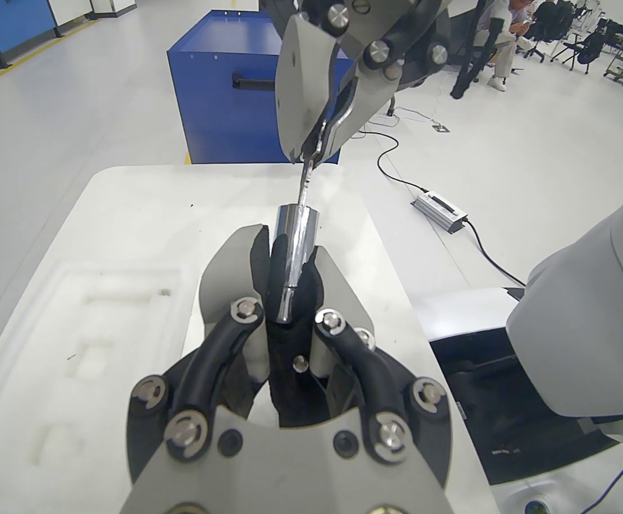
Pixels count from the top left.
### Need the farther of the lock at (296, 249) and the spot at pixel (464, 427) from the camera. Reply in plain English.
I'd go with the spot at pixel (464, 427).

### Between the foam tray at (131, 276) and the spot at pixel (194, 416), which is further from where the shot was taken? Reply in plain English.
The foam tray at (131, 276), by depth.

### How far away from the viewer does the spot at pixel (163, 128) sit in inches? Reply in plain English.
Maybe 73.9 inches.

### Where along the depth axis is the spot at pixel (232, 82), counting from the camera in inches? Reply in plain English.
That's 22.4 inches.

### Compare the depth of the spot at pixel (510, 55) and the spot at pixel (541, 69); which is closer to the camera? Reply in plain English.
The spot at pixel (510, 55).

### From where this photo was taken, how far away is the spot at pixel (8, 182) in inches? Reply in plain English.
Roughly 52.1 inches from the viewpoint.

